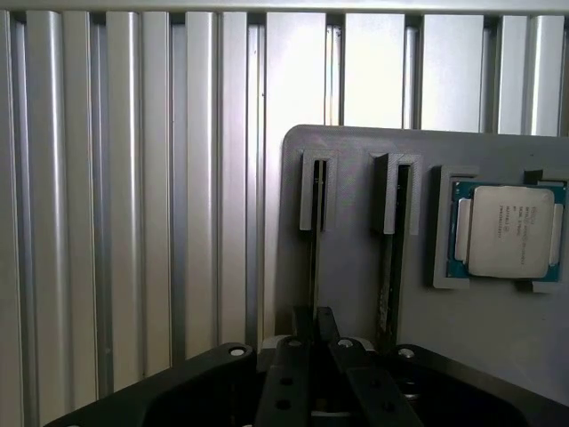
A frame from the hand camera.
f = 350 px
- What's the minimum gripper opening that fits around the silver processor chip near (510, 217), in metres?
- 0.038 metres
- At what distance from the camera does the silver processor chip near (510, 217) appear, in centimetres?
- 15.8 centimetres
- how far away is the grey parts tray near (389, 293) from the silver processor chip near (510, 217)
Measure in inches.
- 2.6 inches
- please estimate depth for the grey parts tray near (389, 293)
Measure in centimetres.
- 16.0 centimetres
